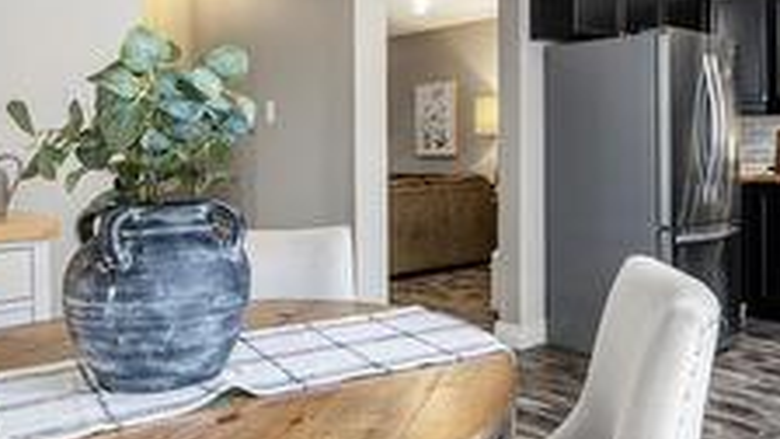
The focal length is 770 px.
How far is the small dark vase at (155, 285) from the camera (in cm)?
116.8
